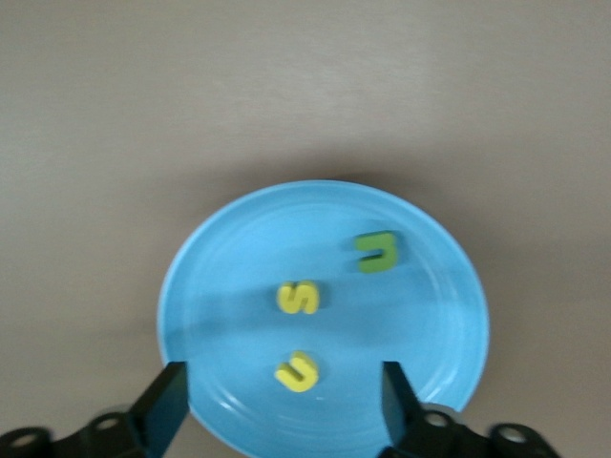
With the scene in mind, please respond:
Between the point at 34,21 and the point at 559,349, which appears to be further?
the point at 559,349

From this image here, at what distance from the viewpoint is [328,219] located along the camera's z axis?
8.68 inches

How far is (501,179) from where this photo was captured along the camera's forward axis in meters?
0.217

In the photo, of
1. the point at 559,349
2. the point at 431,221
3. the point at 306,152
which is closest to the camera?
the point at 431,221

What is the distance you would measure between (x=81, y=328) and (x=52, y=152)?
0.121 m

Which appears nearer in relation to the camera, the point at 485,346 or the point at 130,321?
the point at 485,346

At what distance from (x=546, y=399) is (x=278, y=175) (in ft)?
0.780

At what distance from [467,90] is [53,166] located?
25.1 cm

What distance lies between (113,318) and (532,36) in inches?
12.14

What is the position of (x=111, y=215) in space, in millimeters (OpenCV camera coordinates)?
(-125, -11, 234)

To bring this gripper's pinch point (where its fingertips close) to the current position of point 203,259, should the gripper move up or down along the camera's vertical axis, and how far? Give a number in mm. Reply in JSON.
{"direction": "up", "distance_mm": 47}

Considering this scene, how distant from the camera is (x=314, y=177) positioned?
22.2 centimetres

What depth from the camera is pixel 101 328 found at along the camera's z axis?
10.05 inches

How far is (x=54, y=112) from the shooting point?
0.719 ft

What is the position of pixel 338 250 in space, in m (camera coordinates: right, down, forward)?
(0.018, 0.011, 0.227)

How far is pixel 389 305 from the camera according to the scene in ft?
0.767

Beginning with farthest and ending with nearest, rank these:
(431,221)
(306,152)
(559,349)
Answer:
(559,349)
(306,152)
(431,221)

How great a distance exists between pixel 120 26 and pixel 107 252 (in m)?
0.136

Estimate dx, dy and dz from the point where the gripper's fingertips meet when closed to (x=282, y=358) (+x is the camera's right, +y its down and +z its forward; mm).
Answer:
(-7, 22, 83)

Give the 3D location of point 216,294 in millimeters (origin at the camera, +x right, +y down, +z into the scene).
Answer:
(-59, 39, 235)

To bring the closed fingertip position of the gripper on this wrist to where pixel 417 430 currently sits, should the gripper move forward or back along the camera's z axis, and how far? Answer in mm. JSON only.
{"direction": "back", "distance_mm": 61}

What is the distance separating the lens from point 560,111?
0.676 feet

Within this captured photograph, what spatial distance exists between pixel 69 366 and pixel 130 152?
0.165 metres

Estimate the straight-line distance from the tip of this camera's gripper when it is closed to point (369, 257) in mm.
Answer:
90

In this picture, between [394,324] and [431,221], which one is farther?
[394,324]

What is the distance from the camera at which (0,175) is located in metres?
0.231

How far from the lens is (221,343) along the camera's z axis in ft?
0.800
